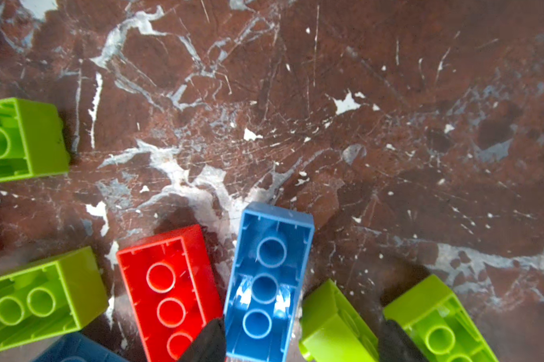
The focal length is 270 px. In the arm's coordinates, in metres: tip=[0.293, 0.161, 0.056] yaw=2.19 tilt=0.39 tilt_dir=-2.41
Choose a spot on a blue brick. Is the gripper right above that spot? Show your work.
Blue brick: at (270, 284)
Spot straight below the gripper: (297, 296)
Offset right in the picture: about -0.013 m
Offset up in the picture: about 0.002 m
Picture right, in the arm's axes = (cos(yaw), sin(yaw)) = (cos(2.19), sin(2.19)) = (-0.580, 0.814)
Picture up, in the arm's axes = (-sin(yaw), cos(yaw)) = (-0.814, -0.580)
Move = offset right * picture right + offset up * picture up = -0.013 * (-0.580, 0.814) + 0.002 * (-0.814, -0.580) = (0.006, -0.012) m
Goal = tip + move = (0.293, 0.161) + (0.006, -0.012) = (0.299, 0.149) m
Distance to move = sqrt(0.006^2 + (-0.012)^2) = 0.013 m
Lined up (within 0.02 m)? 0.013 < 0.02, so yes
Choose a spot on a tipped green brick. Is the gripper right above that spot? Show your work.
Tipped green brick: at (340, 347)
Spot straight below the gripper: (297, 296)
Offset right in the picture: about 0.019 m
Offset up in the picture: about -0.018 m
Picture right, in the arm's axes = (cos(yaw), sin(yaw)) = (cos(2.19), sin(2.19)) = (-0.580, 0.814)
Picture up, in the arm's axes = (-sin(yaw), cos(yaw)) = (-0.814, -0.580)
Move = offset right * picture right + offset up * picture up = 0.019 * (-0.580, 0.814) + (-0.018) * (-0.814, -0.580) = (0.004, 0.026) m
Goal = tip + move = (0.293, 0.161) + (0.004, 0.026) = (0.297, 0.187) m
Distance to move = sqrt(0.004^2 + 0.026^2) = 0.026 m
Lined up (within 0.02 m)? 0.026 >= 0.02, so no
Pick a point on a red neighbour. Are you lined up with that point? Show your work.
Red neighbour: at (166, 293)
Spot straight below the gripper: (297, 296)
Offset right in the picture: about -0.064 m
Offset up in the picture: about -0.006 m
Picture right, in the arm's axes = (cos(yaw), sin(yaw)) = (cos(2.19), sin(2.19)) = (-0.580, 0.814)
Picture up, in the arm's axes = (-sin(yaw), cos(yaw)) = (-0.814, -0.580)
Move = offset right * picture right + offset up * picture up = -0.064 * (-0.580, 0.814) + (-0.006) * (-0.814, -0.580) = (0.042, -0.049) m
Goal = tip + move = (0.293, 0.161) + (0.042, -0.049) = (0.335, 0.112) m
Distance to move = sqrt(0.042^2 + (-0.049)^2) = 0.065 m
Lined up (within 0.02 m)? 0.065 >= 0.02, so no
